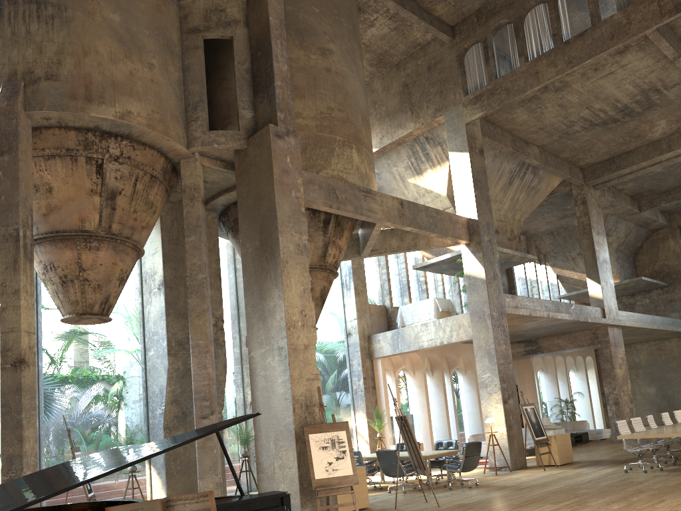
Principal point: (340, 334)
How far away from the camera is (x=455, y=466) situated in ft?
38.2

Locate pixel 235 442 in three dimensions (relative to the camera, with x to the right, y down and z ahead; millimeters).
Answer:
(-8240, 8458, 45977)

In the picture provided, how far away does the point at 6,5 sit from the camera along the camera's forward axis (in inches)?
340

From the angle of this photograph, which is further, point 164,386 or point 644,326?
point 644,326

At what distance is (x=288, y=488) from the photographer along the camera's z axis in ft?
29.3

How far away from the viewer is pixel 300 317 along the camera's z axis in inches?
368

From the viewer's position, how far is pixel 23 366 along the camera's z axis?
7737 millimetres

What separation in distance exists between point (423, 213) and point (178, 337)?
6243 mm

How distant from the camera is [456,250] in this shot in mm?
18241

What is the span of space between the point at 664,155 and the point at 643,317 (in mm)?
6332

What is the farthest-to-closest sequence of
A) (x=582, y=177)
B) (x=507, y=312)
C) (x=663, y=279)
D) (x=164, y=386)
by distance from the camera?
1. (x=663, y=279)
2. (x=582, y=177)
3. (x=507, y=312)
4. (x=164, y=386)

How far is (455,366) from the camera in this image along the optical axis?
802 inches

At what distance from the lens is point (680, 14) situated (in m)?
11.5

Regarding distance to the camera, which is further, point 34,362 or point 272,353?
point 272,353

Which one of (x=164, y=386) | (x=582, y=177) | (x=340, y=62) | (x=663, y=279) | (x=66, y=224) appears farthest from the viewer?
(x=663, y=279)

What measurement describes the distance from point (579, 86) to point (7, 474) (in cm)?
1506

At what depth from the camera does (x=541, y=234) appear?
84.6ft

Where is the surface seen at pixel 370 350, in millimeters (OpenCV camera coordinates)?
(922, 500, 17813)

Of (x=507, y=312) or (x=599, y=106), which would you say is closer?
(x=507, y=312)

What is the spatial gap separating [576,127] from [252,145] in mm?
11402

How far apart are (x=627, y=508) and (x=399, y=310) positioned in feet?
34.4

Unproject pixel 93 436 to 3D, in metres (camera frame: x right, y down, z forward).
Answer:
(-18.07, 7.47, 42.74)

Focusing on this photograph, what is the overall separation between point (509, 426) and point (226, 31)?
34.1ft
